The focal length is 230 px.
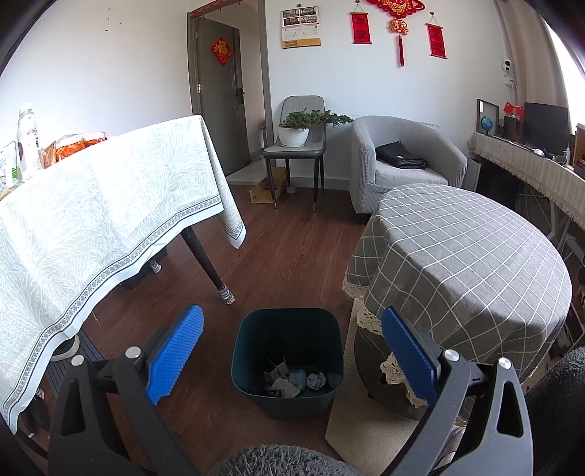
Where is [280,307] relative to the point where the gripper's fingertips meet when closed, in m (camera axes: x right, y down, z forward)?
(-0.042, 0.226, 0.759)

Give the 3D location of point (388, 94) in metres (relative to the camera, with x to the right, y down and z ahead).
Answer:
(0.764, -1.159, 1.355)

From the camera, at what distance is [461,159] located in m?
0.96

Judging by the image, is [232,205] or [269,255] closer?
[232,205]

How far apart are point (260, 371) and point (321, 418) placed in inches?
9.33

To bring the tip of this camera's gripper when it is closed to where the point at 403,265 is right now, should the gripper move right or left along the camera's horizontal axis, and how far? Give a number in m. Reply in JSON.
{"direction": "right", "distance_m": 0.156}

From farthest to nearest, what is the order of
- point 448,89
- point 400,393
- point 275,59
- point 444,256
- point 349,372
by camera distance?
point 275,59
point 448,89
point 349,372
point 400,393
point 444,256

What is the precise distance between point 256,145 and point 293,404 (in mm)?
3043

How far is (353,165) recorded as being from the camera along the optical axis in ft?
4.28

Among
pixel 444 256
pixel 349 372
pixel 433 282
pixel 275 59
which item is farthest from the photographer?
pixel 275 59

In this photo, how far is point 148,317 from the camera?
0.83 m

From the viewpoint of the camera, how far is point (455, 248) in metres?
0.28

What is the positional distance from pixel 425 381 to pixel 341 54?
1986 millimetres

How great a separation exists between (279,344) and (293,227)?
2.964 ft

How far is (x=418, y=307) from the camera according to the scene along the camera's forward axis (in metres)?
0.27

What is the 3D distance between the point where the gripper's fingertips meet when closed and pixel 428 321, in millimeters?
225

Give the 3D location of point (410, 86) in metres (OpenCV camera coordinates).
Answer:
(0.935, -1.215, 1.255)

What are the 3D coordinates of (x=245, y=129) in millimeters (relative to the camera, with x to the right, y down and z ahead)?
(-615, -1525, 2729)

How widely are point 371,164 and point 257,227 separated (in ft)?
2.63

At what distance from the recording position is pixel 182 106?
1.74 meters

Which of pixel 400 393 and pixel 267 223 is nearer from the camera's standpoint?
pixel 400 393

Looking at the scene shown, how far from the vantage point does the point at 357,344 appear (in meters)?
0.56

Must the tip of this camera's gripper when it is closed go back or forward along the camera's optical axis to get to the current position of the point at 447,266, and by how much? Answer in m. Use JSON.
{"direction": "forward", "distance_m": 0.120}

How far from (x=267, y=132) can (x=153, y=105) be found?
109.7 centimetres

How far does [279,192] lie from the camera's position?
1.81 meters

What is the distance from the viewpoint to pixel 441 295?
22.5 cm

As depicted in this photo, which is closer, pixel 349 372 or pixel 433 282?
pixel 433 282
